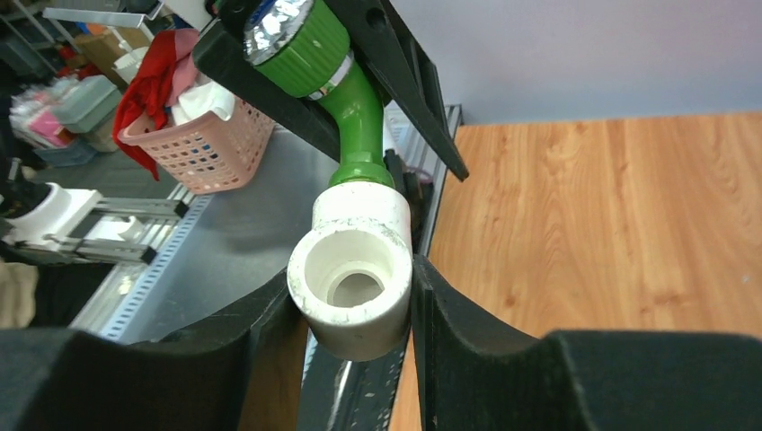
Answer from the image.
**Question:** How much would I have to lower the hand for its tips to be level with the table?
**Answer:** roughly 34 centimeters

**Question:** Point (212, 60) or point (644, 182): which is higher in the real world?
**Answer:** point (212, 60)

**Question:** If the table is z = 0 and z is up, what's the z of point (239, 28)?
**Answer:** roughly 40 centimeters

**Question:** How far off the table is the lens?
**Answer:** roughly 46 centimeters

